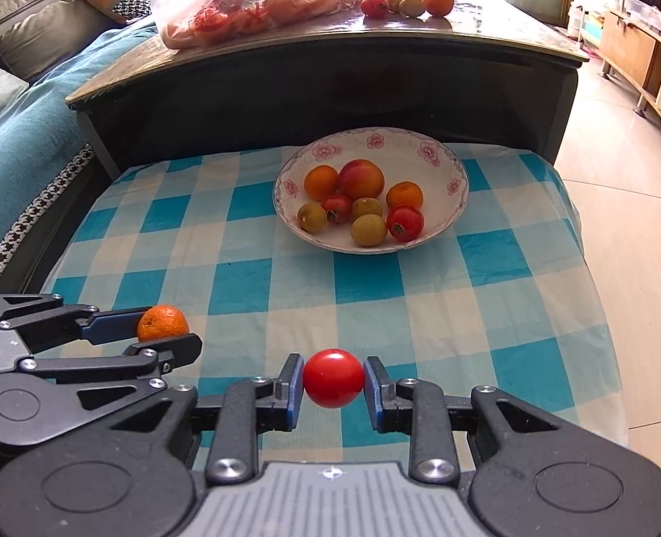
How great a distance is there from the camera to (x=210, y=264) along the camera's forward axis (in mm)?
325

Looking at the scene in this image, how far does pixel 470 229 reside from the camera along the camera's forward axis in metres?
0.305

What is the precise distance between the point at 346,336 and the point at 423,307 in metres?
0.064

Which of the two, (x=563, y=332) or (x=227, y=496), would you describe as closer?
(x=227, y=496)

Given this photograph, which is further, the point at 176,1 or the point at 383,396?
the point at 176,1

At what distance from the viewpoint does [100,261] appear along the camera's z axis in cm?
34.5

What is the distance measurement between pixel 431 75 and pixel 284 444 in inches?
14.31

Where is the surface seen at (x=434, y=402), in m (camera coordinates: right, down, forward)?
(0.027, 0.034, 0.082)

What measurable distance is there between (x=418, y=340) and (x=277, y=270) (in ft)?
0.450

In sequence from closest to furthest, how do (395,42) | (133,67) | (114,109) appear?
(395,42)
(133,67)
(114,109)

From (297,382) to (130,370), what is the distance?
0.242ft

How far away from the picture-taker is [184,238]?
0.352m

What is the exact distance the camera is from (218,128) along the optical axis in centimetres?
40.4

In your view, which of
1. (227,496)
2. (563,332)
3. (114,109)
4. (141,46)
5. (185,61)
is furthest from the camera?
(141,46)

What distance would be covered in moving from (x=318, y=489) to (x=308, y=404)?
0.193 m

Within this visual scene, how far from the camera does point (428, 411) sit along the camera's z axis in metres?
0.078

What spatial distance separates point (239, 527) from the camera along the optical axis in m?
0.040

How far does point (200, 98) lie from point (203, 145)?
74 millimetres

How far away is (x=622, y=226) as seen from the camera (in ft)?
2.020

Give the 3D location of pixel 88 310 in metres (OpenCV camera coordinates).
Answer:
(-0.141, 0.023, 0.168)

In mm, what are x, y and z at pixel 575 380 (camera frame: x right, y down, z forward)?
(178, 79, 201)

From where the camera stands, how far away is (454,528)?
4.0 cm

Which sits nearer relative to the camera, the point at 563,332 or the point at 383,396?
the point at 383,396
